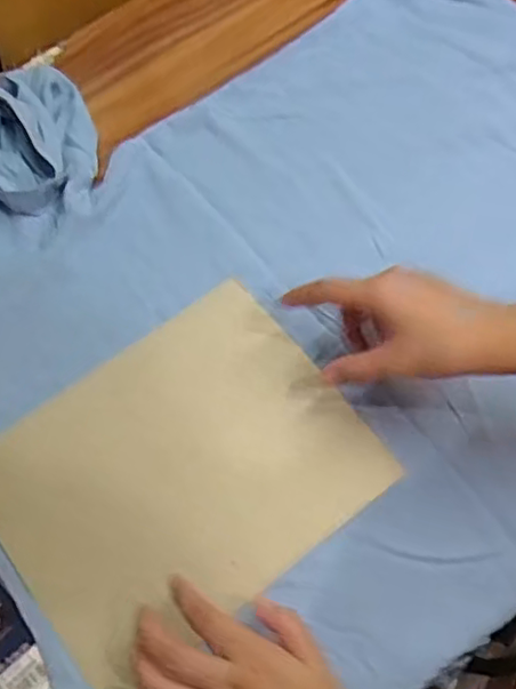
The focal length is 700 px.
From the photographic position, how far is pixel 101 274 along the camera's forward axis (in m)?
0.554

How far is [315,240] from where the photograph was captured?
57.3cm

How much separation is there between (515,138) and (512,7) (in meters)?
0.152

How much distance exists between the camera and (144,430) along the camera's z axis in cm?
50.4

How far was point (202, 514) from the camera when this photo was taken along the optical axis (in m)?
0.483

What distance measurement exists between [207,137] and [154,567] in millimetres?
362

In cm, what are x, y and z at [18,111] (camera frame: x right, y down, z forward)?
(-19.5, -19.0, 58.4)

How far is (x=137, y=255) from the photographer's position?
1.858 feet

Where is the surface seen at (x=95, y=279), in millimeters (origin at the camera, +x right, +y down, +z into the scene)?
(-127, -51, 552)

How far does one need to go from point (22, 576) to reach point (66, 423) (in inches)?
4.30

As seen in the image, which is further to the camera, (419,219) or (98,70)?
(98,70)

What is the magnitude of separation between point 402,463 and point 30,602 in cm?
27.3

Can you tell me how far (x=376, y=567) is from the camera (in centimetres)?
46.6

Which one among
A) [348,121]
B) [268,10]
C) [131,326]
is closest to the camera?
[131,326]

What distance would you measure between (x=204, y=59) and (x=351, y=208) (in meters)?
0.215

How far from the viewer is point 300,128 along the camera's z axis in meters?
0.616

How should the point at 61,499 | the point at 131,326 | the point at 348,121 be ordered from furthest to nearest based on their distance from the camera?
the point at 348,121
the point at 131,326
the point at 61,499

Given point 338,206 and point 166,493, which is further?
point 338,206

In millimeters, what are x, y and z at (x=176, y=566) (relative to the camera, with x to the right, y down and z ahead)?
(-55, 151, 469)

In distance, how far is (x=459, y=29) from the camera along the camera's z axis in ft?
2.185

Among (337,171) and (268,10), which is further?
(268,10)

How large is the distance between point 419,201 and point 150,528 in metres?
0.341

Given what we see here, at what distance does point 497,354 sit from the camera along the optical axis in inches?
16.23
